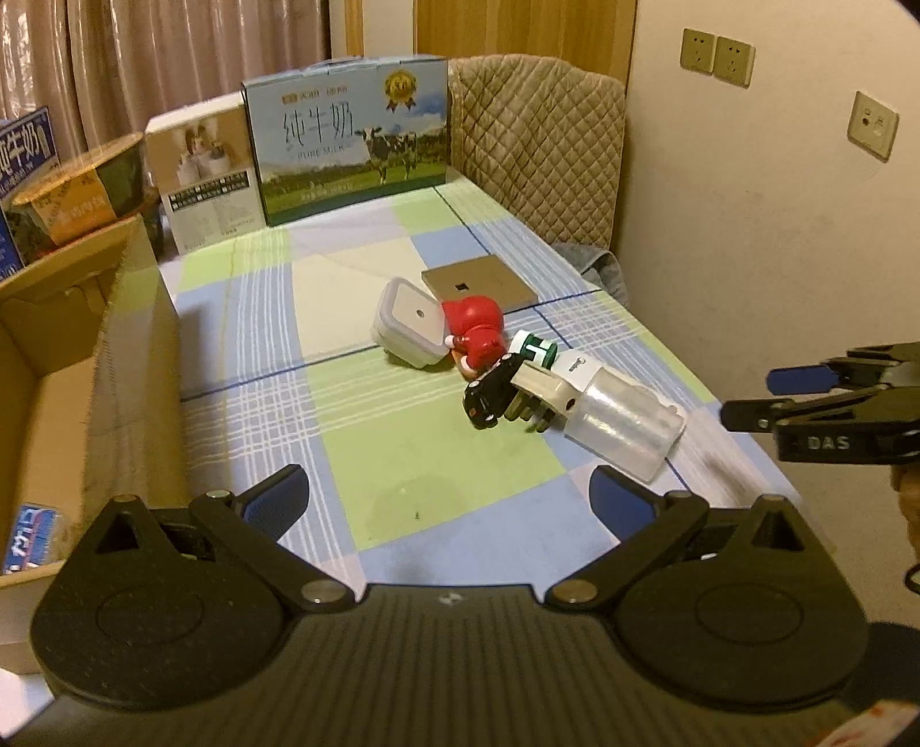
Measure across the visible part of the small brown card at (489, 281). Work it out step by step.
True span ≈ 11.1 cm
Edge pixels: (425, 270), (532, 289)
Apparent span = sqrt((532 - 425)^2 + (289 - 270)^2) = 109 px
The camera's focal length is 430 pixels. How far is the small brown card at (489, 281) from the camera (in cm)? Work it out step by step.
Depth = focal length * true span / apparent span = 430 * 11.1 / 109 = 43.8 cm
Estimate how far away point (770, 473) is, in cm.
26.7
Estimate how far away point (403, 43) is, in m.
0.61
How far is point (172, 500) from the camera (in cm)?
21.4
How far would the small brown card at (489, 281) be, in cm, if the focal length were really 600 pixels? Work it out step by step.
Depth = focal length * true span / apparent span = 600 * 11.1 / 109 = 61.1 cm
